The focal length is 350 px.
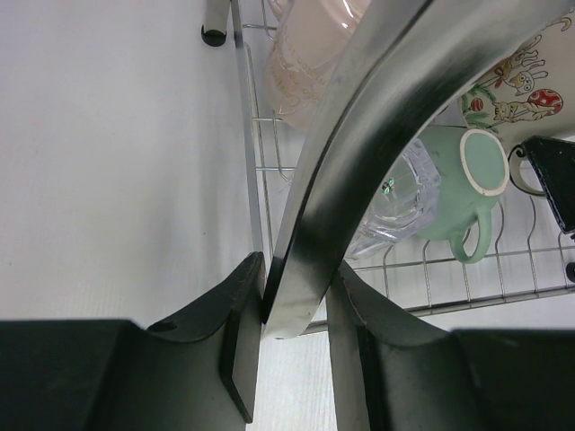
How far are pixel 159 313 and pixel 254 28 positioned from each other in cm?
27.7

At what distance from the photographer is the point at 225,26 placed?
1.038 feet

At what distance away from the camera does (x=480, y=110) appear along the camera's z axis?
12.11 inches

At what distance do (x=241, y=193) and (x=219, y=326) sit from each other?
0.238 meters

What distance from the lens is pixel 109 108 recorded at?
0.289 meters

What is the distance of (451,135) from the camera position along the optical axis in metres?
0.254

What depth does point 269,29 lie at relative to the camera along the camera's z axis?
34.0cm

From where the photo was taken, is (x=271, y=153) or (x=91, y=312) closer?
(x=91, y=312)

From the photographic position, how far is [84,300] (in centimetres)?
25.7

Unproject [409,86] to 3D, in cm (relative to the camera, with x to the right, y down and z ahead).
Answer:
(2.2, -2.5, 6.7)

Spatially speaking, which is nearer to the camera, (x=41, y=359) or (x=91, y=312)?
(x=41, y=359)

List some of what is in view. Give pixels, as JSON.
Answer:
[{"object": "clear cup", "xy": [401, 193]}]

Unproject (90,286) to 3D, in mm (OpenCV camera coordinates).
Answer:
(-151, 53, 260)

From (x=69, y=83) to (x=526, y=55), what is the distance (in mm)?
366

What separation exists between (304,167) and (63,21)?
325mm

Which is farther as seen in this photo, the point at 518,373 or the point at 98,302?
the point at 98,302

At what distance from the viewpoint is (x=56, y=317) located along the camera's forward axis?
250mm

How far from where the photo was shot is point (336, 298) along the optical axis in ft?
0.336
